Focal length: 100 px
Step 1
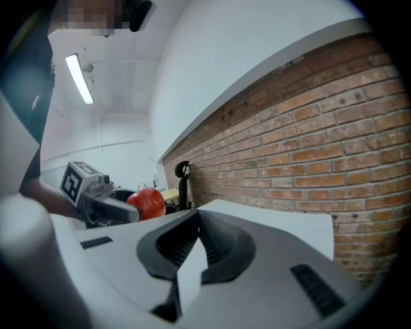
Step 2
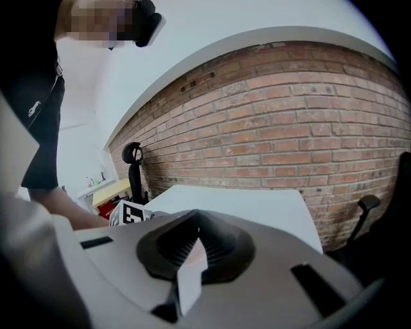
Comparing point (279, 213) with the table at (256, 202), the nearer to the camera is point (279, 213).
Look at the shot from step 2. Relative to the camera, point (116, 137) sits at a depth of 110.9 cm.
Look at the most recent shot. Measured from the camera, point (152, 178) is 89.4 cm away.
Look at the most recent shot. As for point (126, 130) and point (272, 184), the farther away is point (126, 130).
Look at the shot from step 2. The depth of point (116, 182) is 116.7 cm.
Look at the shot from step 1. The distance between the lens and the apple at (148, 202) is 15.6 cm.
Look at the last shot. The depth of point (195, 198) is 52.0 cm.
